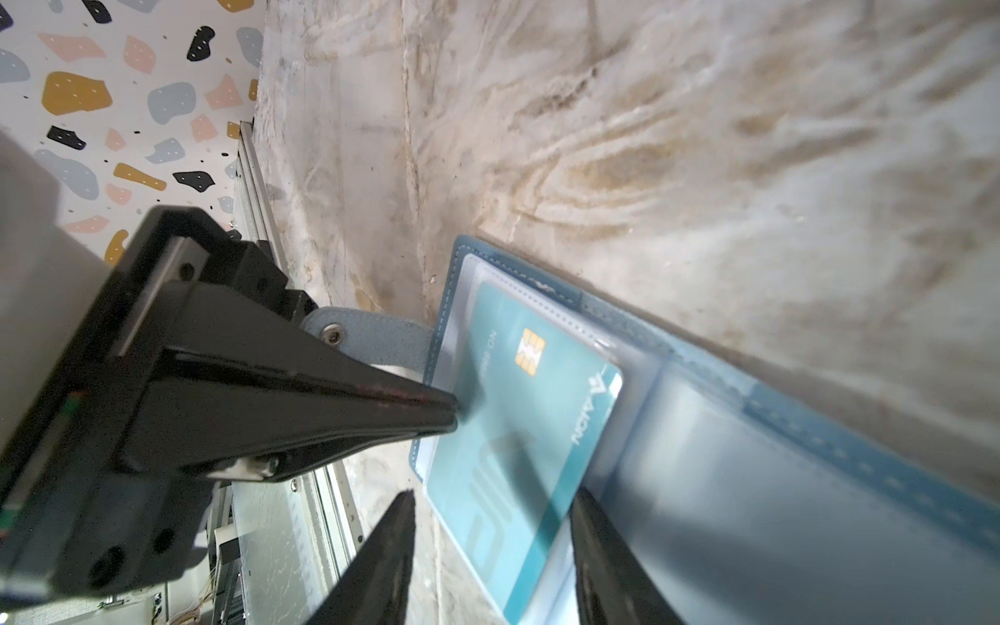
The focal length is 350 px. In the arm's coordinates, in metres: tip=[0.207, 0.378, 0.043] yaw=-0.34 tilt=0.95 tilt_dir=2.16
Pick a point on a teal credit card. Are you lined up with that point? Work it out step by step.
Teal credit card: at (536, 387)
Where the gripper would land if lowered vertically: (519, 494)
Error right in the image ≈ 0.007 m
Error up in the image ≈ 0.030 m
Image right, in the arm's axes = (cos(yaw), sin(yaw)) = (cos(-0.34), sin(-0.34)) = (0.943, -0.333)
Image up, in the arm's axes = (-sin(yaw), cos(yaw)) = (0.333, 0.943)
Move = error right · image right + error up · image up = 0.007 · (0.943, -0.333) + 0.030 · (0.333, 0.943) = (0.017, 0.026) m
Goal = tip + move = (0.207, 0.378) + (0.017, 0.026) = (0.224, 0.404) m
Distance to move = √(0.017² + 0.026²) = 0.031 m
Lined up (within 0.02 m)? 0.031 ≥ 0.02, so no
